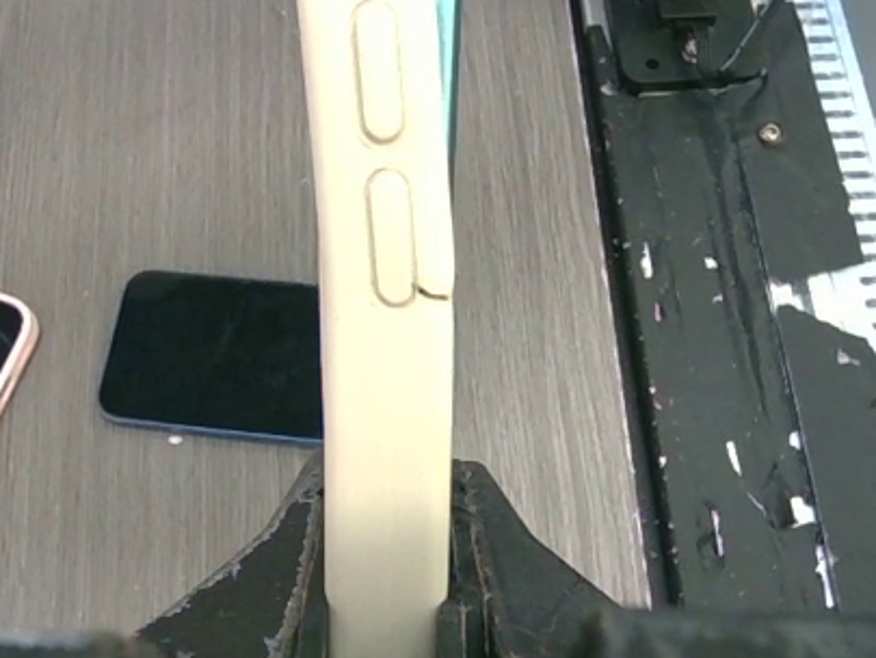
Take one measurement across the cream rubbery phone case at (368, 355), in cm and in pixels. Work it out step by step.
Actual span ≈ 1.2 cm
Endpoints: (323, 358), (452, 352)
Span in pixels = √((452 - 323)² + (358 - 352)²) = 129 px
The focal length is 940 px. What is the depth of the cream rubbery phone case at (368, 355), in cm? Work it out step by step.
Depth = focal length · actual span / span in pixels = 940 · 1.2 / 129 = 8.7 cm
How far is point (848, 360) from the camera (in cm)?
39.9
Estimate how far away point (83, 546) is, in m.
0.380
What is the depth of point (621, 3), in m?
0.458
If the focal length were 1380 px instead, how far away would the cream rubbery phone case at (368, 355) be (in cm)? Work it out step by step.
Depth = focal length · actual span / span in pixels = 1380 · 1.2 / 129 = 12.8 cm
